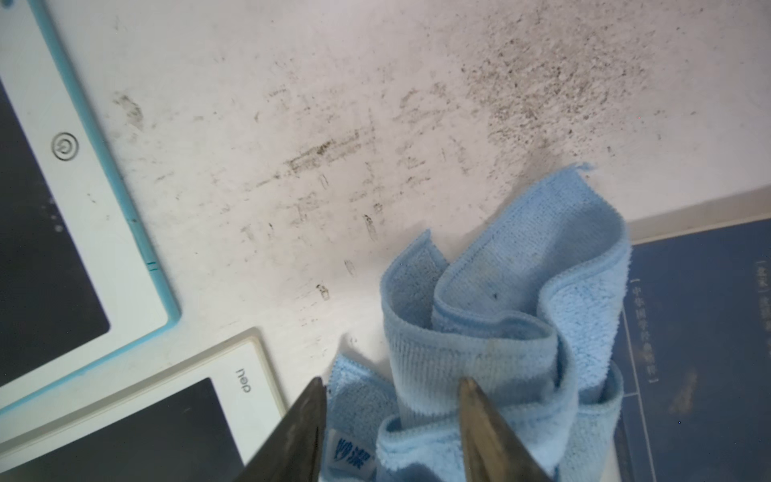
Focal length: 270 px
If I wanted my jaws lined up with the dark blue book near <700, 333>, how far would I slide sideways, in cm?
right 15.5 cm
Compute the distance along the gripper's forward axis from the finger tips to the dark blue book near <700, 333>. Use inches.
1.5 in
